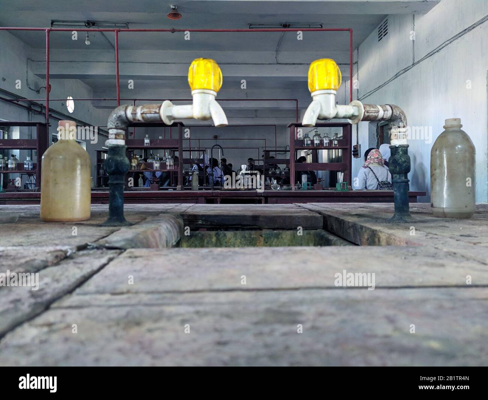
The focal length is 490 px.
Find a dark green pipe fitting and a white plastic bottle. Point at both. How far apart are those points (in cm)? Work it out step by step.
Dark green pipe fitting: pixel (116, 184), depth ≈ 98.8 cm
White plastic bottle: pixel (453, 172), depth ≈ 105.8 cm
Gap across the image ≈ 70.6 cm
Depth gap = 105.8 - 98.8 = 7.0 cm
Straight-line distance = sqrt(gap across the image^2 + depth gap^2) = sqrt(70.6^2 + 7.0^2) = 70.9 cm
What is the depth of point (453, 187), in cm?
107.1
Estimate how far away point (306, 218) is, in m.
1.211
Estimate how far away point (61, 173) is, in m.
1.005
